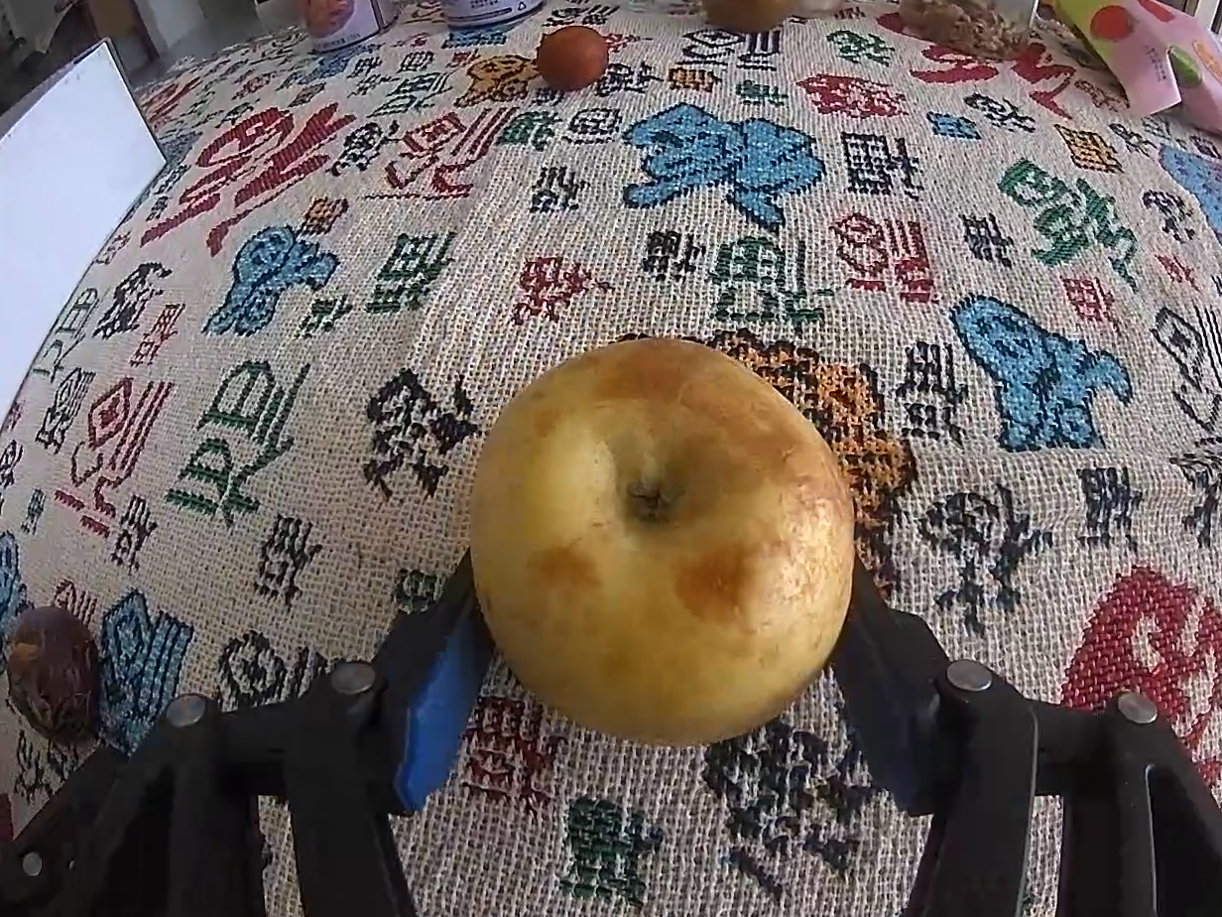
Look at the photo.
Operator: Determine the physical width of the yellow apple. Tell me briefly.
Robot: Roughly 0.055 m.
